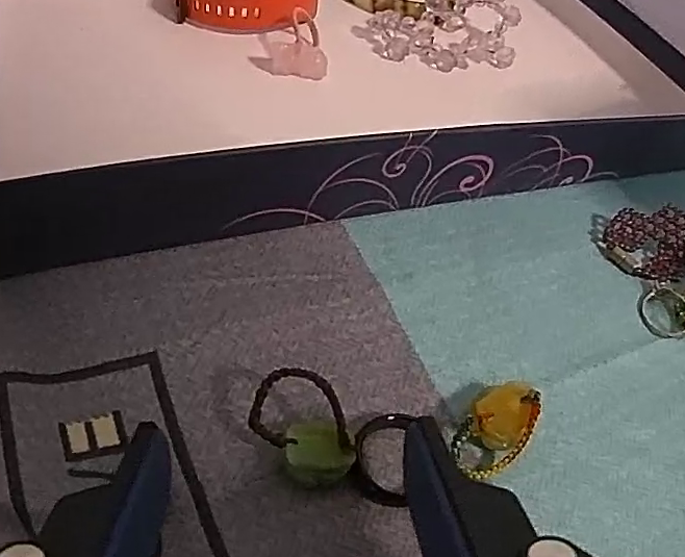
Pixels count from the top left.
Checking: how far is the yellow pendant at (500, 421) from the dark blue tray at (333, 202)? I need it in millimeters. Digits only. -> 76
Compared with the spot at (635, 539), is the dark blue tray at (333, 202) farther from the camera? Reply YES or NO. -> YES
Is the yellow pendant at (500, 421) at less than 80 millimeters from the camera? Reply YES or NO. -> NO
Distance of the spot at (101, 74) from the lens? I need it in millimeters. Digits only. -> 210
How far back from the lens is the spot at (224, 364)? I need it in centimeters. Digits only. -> 14.8
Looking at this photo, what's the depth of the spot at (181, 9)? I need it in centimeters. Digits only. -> 23.7
